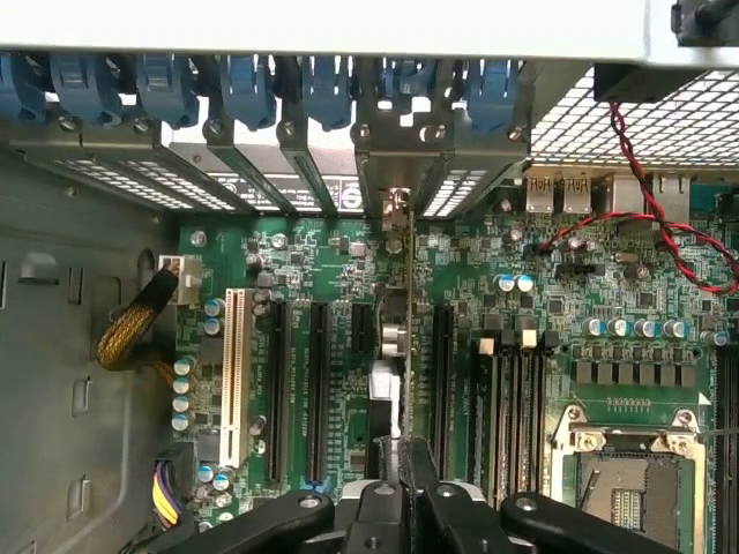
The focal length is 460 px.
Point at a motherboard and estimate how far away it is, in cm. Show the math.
Position in the image: (560, 372)
Edges: (178, 353), (723, 381)
Size in pixels = sqrt((723 - 178)**2 + (381 - 353)**2) = 546 px
Real size ~ 27.7 cm
Distance = focal length * real size / size in pixels = 460 * 27.7 / 546 = 23.3 cm
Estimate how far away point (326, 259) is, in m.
0.234
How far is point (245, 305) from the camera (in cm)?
22.1
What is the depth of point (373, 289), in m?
0.233
